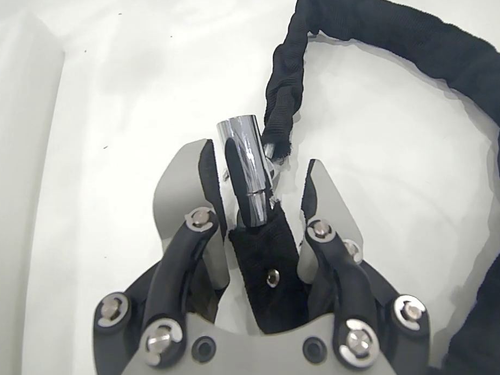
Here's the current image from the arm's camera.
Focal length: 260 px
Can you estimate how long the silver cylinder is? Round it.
0.05 metres.
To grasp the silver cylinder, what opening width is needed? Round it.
0.02 metres.
